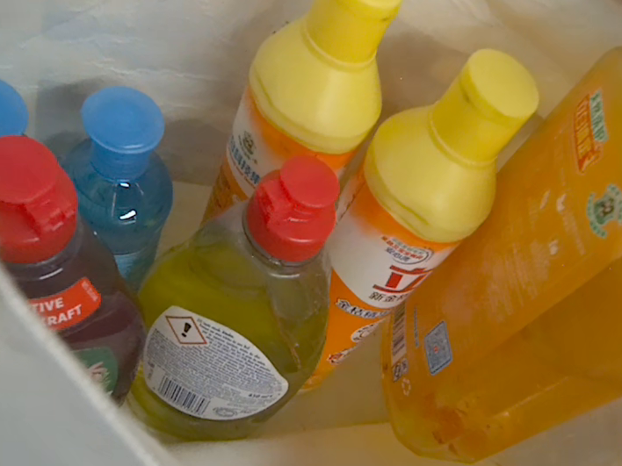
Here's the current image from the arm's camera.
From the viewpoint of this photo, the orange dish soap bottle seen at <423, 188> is 21.8 cm away.
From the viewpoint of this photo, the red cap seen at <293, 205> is 19.4 cm away.
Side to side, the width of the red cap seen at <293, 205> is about 2.9 cm.
